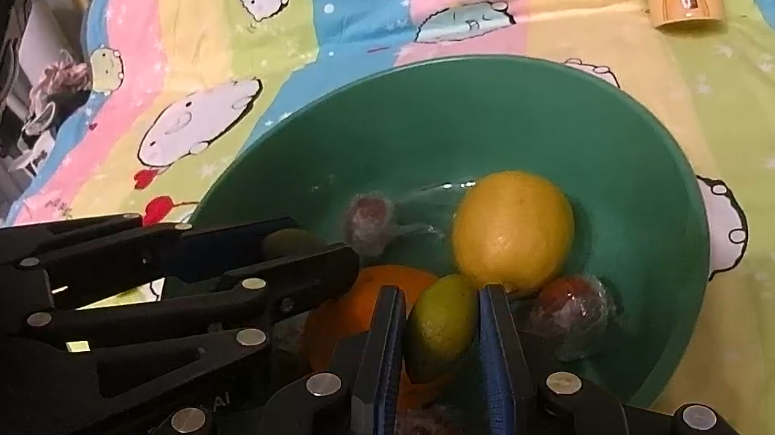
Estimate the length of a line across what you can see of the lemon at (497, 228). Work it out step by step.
Real size ≈ 5.2 cm
Edges: (453, 222), (572, 240)
Apparent size = sqrt((572 - 453)^2 + (240 - 222)^2) = 120 px
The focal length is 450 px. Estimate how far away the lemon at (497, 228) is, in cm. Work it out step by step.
Distance from the camera = focal length * real size / apparent size = 450 * 5.2 / 120 = 19.5 cm
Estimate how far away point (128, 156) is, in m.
0.427
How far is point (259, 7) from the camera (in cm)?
48.2
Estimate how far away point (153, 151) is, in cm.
41.8
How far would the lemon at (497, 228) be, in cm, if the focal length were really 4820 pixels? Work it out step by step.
Distance from the camera = focal length * real size / apparent size = 4820 * 5.2 / 120 = 208.9 cm
